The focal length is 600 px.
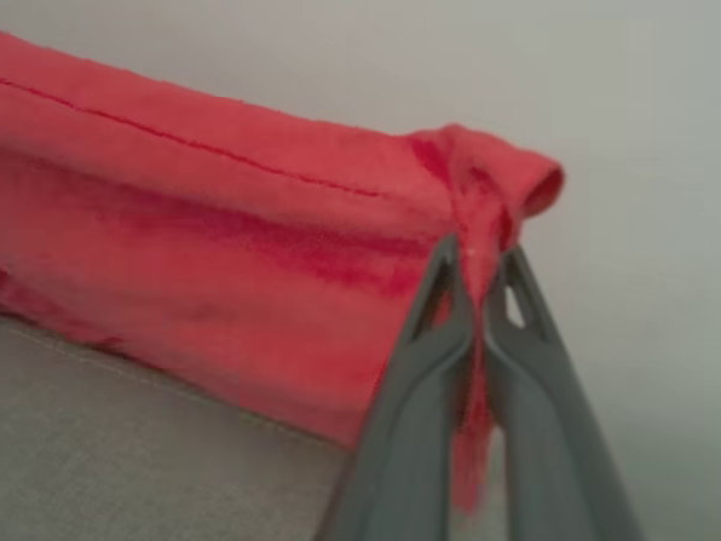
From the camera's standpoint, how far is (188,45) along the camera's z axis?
33.2 cm

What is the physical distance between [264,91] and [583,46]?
6.78 inches

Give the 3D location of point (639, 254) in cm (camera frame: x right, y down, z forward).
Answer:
(15.0, -0.8, 30.1)

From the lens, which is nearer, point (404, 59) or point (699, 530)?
point (404, 59)

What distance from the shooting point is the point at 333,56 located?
0.302 m

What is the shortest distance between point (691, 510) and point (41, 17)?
51.8cm

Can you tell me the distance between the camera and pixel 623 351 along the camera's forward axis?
0.341 meters

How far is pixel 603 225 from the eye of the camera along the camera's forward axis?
300 millimetres

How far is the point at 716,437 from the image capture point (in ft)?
1.156

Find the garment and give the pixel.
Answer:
(122, 199)

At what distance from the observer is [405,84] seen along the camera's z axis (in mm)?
296

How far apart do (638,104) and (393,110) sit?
0.406 ft

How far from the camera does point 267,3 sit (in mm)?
300

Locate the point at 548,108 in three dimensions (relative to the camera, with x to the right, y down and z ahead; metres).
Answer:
(0.091, -0.080, 0.275)

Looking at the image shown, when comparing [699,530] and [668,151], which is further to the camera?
[699,530]

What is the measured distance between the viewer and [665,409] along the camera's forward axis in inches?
13.93

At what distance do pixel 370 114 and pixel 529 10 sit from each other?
0.100m
